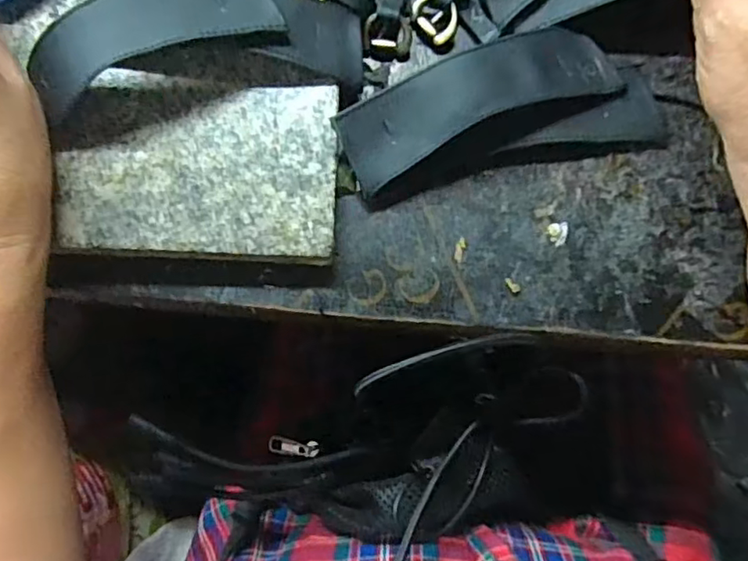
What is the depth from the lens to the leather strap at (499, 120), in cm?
28.2
